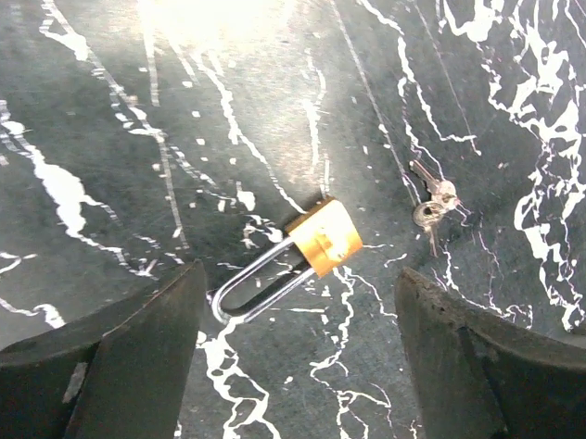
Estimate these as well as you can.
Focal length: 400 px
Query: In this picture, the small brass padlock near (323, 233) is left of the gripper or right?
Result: right
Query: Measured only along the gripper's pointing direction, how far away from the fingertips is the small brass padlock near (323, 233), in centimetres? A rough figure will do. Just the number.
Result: 3
